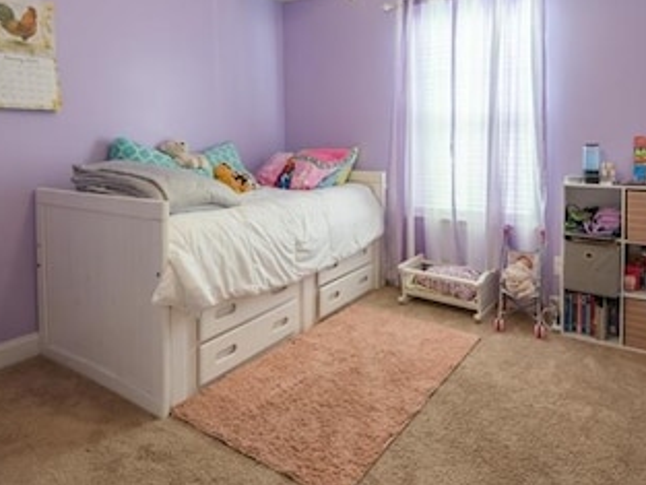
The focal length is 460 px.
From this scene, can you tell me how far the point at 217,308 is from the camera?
7.37ft

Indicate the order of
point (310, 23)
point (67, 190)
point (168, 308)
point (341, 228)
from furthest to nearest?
point (310, 23), point (341, 228), point (67, 190), point (168, 308)

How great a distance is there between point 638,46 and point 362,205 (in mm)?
1925

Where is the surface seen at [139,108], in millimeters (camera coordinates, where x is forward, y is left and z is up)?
(2864, 1140, 872)

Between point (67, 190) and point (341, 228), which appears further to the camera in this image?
point (341, 228)

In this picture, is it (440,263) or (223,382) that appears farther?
(440,263)

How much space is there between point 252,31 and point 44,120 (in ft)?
5.65

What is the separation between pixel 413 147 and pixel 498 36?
36.9 inches

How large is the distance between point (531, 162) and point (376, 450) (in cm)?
198

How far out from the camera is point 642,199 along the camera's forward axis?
7.57 ft

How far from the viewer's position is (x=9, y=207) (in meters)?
2.43

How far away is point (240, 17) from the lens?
11.0ft

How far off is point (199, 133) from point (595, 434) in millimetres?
2835

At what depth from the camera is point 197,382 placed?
2218 millimetres

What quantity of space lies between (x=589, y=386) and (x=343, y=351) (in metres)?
1.17

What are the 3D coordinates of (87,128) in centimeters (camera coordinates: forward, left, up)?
(266, 134, 68)

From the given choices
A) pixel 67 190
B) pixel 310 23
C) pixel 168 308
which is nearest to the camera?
pixel 168 308

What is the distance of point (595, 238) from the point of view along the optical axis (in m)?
2.49

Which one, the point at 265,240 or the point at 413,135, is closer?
the point at 265,240

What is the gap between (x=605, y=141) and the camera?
8.44ft

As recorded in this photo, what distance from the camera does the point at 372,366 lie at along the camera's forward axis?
94.2 inches

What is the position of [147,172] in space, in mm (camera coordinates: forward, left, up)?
(2186, 810, 354)

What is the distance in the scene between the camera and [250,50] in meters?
3.51
